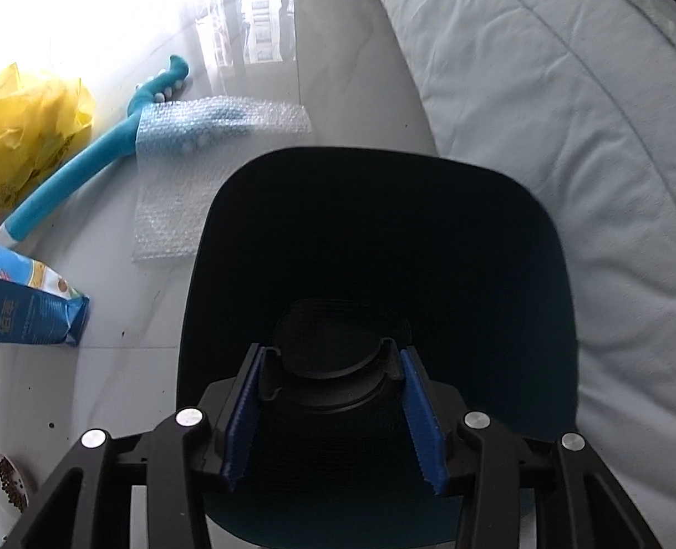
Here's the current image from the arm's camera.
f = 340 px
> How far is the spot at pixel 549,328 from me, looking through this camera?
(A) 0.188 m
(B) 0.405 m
A
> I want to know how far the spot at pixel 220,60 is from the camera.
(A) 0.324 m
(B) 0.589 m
B
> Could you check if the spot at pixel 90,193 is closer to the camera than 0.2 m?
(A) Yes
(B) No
B
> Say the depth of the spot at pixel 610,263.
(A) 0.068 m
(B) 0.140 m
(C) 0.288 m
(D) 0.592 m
B
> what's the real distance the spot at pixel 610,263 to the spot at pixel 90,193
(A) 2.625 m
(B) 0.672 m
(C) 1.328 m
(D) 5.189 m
B
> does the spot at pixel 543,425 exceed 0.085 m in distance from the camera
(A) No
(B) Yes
B
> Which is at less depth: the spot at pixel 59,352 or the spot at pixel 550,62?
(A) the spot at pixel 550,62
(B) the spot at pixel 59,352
A
